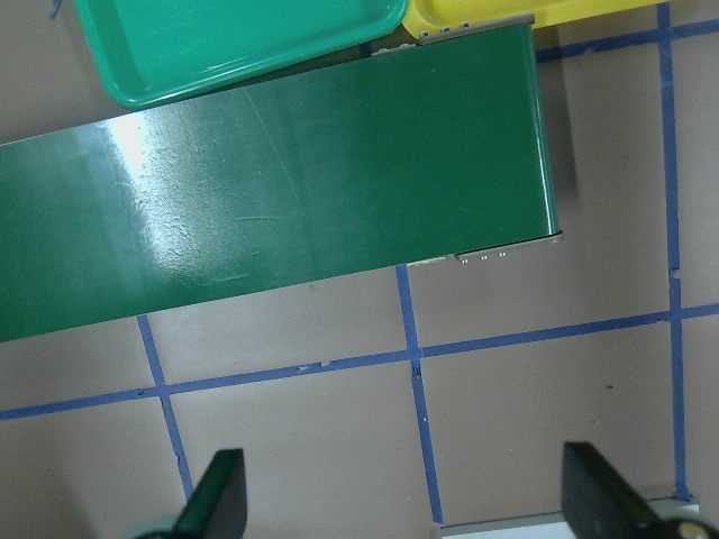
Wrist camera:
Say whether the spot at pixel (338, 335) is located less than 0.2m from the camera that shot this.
nope

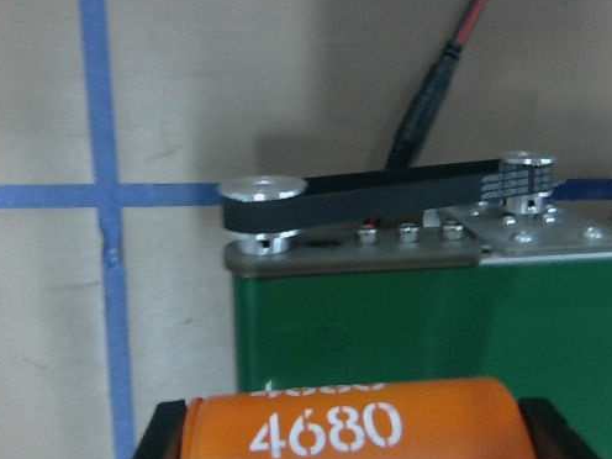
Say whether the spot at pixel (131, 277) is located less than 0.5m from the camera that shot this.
yep

